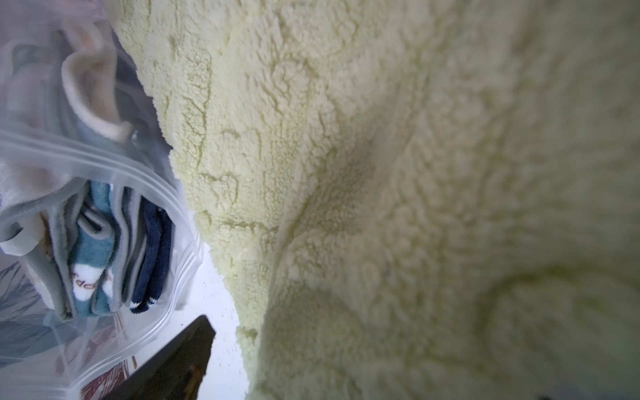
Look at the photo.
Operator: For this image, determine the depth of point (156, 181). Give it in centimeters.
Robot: Approx. 21.7 centimeters.
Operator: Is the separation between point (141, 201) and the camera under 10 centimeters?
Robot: No.
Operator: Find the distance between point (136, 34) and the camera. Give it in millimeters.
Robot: Approx. 175 millimeters.
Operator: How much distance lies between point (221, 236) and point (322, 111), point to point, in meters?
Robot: Approx. 0.096 meters.
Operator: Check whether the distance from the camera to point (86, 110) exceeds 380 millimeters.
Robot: No.
